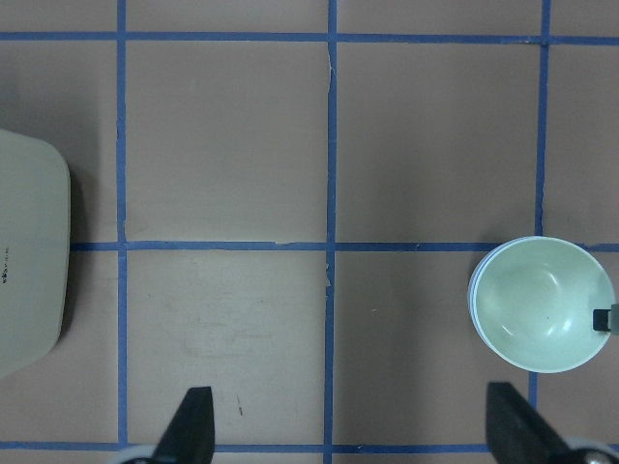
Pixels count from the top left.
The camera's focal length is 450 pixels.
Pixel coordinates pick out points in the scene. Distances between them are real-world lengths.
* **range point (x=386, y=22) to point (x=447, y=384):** 42 cm
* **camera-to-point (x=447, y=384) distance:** 54 cm
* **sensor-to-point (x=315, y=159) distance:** 50 cm
